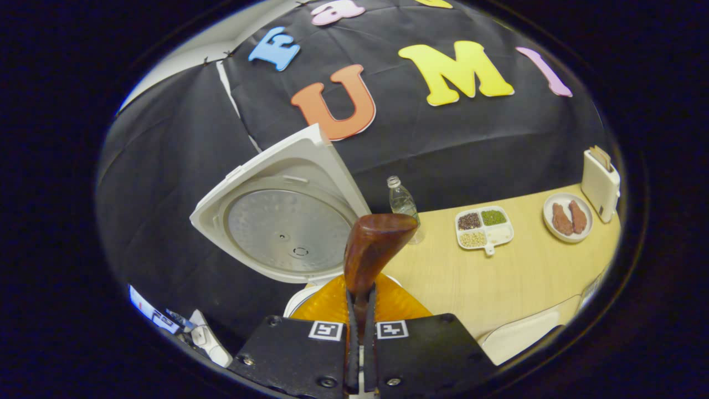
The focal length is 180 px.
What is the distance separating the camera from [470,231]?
1.393 ft

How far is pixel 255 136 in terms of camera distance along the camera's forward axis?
0.624m

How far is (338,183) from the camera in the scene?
0.486 feet

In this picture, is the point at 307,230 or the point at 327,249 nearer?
the point at 307,230

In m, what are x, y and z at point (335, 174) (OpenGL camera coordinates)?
(-0.017, 0.026, -0.142)

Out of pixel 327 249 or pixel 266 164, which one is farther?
pixel 327 249

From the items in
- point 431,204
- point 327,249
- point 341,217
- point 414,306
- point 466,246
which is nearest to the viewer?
point 414,306

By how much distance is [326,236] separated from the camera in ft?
0.677

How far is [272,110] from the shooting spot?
555 millimetres

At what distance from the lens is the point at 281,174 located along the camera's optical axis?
15.0cm

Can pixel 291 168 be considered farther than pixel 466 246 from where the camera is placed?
No

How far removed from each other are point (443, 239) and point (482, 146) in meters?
0.390

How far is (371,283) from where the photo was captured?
0.341 ft

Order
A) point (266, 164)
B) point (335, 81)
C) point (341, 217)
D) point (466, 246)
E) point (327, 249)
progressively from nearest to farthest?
point (266, 164) → point (341, 217) → point (327, 249) → point (466, 246) → point (335, 81)

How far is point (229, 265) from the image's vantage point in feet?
2.557

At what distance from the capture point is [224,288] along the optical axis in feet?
2.390

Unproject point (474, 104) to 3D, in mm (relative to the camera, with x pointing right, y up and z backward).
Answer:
(399, 380, -413)

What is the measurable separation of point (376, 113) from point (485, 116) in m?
0.392

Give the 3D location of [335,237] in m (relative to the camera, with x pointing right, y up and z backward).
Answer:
(-0.025, -0.046, -0.207)

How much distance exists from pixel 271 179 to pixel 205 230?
5.29 inches

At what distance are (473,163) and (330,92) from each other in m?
0.592

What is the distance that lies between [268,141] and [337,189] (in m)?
0.652

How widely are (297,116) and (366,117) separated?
265 millimetres
